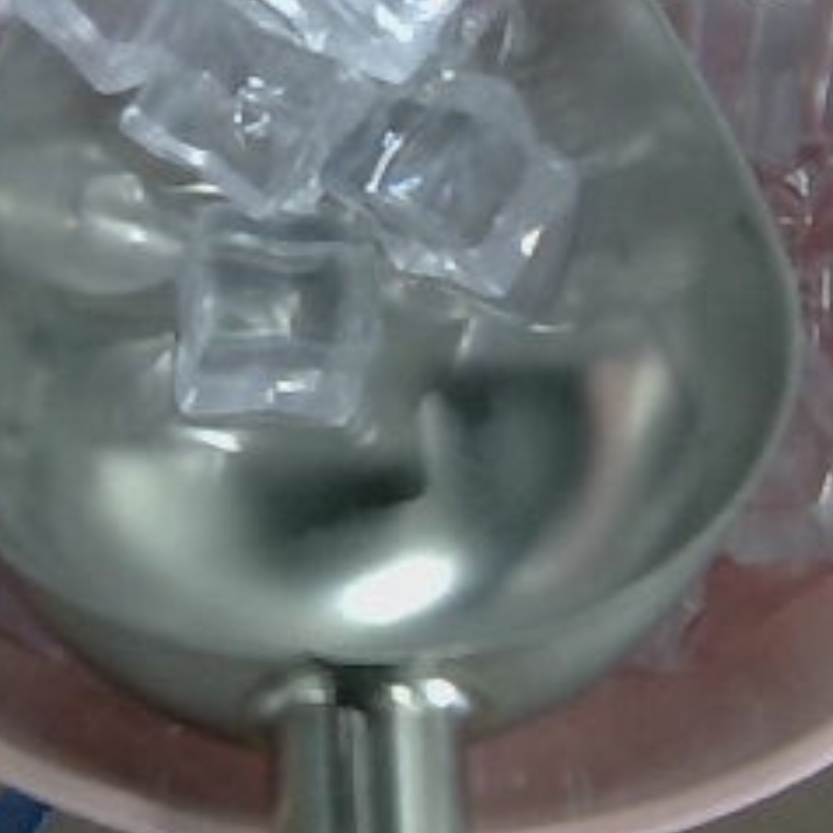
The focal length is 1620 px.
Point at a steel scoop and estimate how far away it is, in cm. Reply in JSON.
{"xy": [376, 589], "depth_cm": 14.9}
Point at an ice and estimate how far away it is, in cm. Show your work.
Position in the image: (274, 295)
Edges: (180, 310), (379, 327)
Span in pixels = sqrt((379 - 180)**2 + (327 - 310)**2) = 200 px
Physical span ~ 2.1 cm
Depth = focal length * physical span / span in pixels = 1620 * 2.1 / 200 = 17.0 cm
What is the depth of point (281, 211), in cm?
18.0
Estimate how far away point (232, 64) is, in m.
0.186
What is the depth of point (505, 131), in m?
0.181
